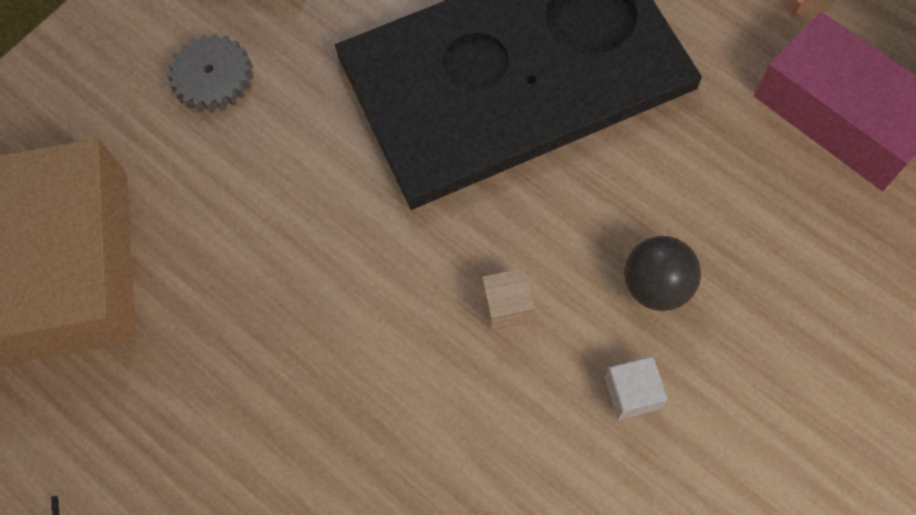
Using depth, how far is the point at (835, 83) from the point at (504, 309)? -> about 0.222 meters
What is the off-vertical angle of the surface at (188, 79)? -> about 90 degrees
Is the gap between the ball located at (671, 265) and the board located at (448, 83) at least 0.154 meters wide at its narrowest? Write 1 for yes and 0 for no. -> 0
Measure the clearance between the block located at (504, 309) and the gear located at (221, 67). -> about 0.190 meters
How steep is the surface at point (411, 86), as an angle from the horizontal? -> about 0 degrees
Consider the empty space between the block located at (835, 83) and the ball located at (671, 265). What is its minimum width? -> about 0.110 meters
